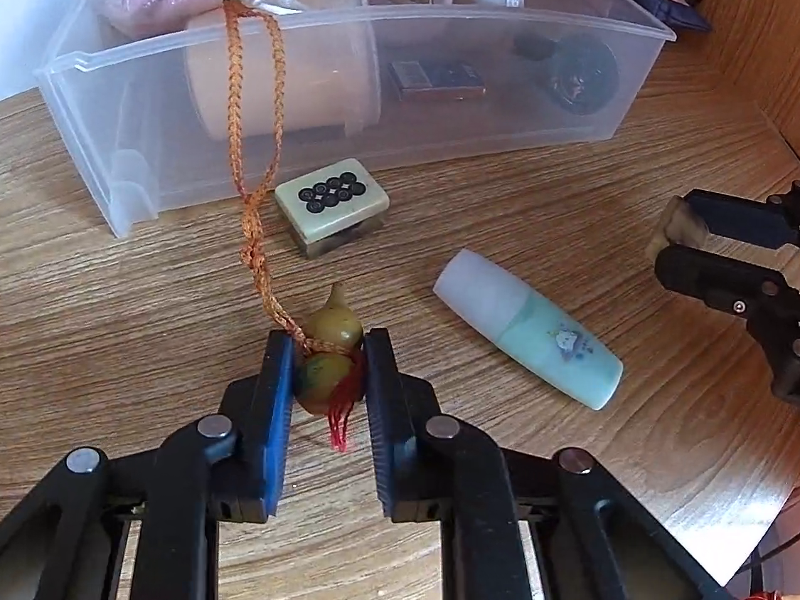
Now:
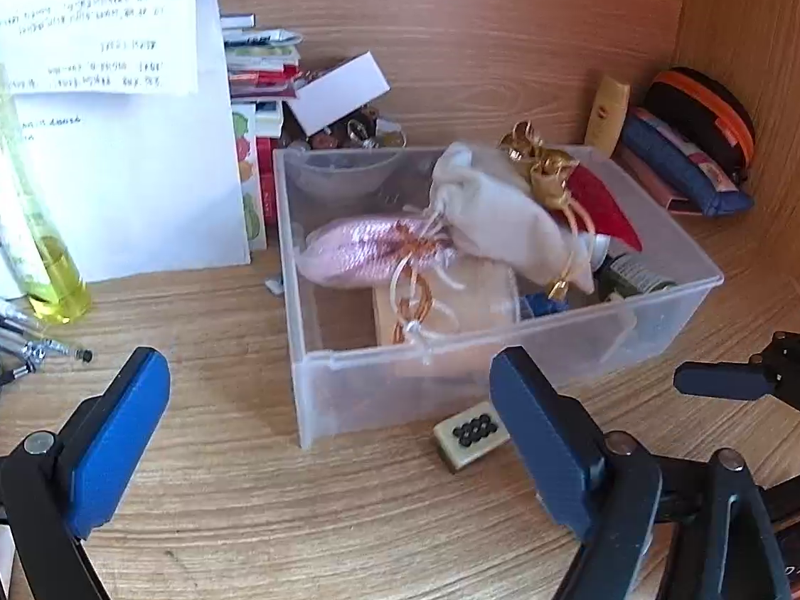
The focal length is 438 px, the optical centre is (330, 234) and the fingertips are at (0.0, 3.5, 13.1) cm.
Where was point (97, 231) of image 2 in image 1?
out of view
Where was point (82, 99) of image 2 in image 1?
out of view
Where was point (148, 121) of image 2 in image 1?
out of view
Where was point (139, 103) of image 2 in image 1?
out of view
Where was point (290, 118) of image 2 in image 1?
out of view
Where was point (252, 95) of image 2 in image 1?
out of view
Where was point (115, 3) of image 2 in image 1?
out of view
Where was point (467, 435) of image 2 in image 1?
[320, 198]
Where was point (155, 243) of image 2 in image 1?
[4, 61]
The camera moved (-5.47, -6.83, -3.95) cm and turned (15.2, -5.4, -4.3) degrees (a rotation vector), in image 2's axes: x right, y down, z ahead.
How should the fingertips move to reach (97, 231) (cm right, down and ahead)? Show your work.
Same point in image 1: out of view, so can't triangulate
Depth ≈ 26.4 cm
Right of the camera ≈ -15.6 cm
Down from the camera ≈ -0.2 cm
Offset = (right, down, depth) - fingertips = (-15.6, -0.2, 26.4) - (0.0, 3.5, 13.1) = (-15.6, -3.7, 13.3) cm
Between the fingers? no
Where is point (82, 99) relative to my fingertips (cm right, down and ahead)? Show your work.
Same point in image 1: out of view, so can't triangulate
Depth ≈ 21.4 cm
Right of the camera ≈ -14.3 cm
Down from the camera ≈ -7.7 cm
Offset = (right, down, depth) - fingertips = (-14.3, -7.7, 21.4) - (0.0, 3.5, 13.1) = (-14.3, -11.2, 8.3) cm
Between the fingers? no
